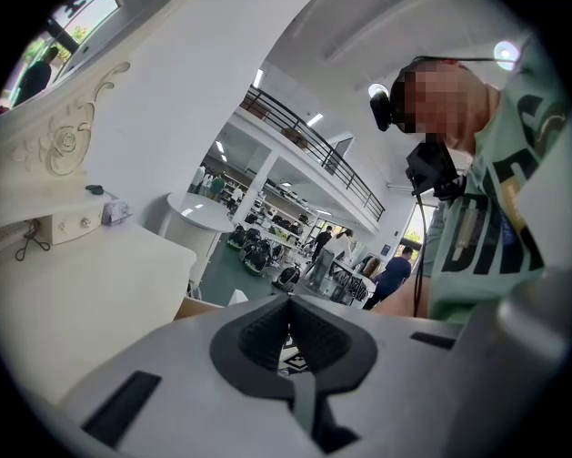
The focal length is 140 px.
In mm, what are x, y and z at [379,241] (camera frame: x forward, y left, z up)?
(5714, -4412, -605)

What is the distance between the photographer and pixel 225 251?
2.352 meters

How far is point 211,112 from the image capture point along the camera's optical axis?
0.807 metres

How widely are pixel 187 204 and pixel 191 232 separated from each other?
325mm

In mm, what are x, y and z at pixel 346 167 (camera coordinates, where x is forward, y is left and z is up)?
(4562, -2209, 2287)

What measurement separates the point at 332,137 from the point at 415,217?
5.218 meters

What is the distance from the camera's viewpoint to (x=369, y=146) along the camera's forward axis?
15.411 feet

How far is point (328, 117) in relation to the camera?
4.311m

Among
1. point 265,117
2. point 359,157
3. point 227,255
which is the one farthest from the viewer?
point 359,157

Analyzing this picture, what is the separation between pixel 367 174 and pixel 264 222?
4.889 m

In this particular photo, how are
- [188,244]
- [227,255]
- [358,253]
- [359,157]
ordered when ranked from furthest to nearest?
[358,253] → [359,157] → [227,255] → [188,244]

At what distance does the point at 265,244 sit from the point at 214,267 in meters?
1.071

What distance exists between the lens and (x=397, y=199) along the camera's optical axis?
551.6 centimetres

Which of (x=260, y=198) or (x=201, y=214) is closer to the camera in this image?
(x=201, y=214)

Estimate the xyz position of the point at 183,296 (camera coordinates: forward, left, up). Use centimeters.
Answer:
(25.8, 23.9, -15.7)

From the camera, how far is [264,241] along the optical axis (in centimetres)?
264.9

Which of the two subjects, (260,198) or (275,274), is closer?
(275,274)

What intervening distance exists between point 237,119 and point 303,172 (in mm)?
2261

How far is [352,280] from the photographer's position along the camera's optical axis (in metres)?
3.237

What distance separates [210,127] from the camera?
1.000m

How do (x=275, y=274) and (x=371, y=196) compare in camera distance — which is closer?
(x=275, y=274)

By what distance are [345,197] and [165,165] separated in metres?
4.862

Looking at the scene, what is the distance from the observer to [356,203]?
4754 mm
